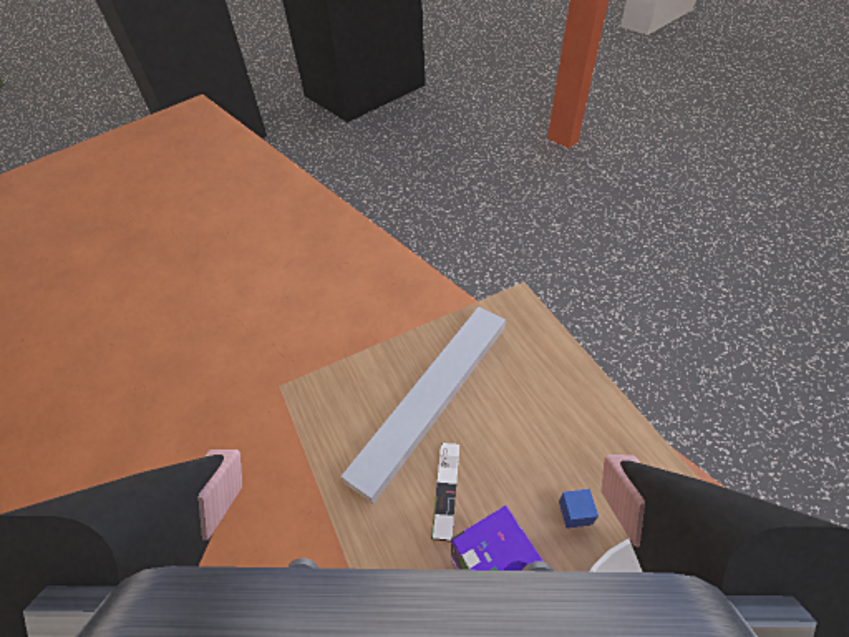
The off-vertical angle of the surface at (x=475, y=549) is 90 degrees.
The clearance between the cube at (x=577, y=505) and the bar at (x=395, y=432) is 129 millimeters.
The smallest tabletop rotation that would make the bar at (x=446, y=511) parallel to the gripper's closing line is 84 degrees.
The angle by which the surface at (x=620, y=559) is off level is 66 degrees.
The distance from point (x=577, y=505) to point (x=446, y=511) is 106 millimeters.
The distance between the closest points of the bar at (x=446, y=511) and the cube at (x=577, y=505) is 87 millimeters.
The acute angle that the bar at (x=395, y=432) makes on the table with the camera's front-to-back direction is 38 degrees.
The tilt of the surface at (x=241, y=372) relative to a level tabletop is 0 degrees.
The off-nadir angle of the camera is 39 degrees.
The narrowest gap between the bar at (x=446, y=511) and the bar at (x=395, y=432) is 18 millimeters.
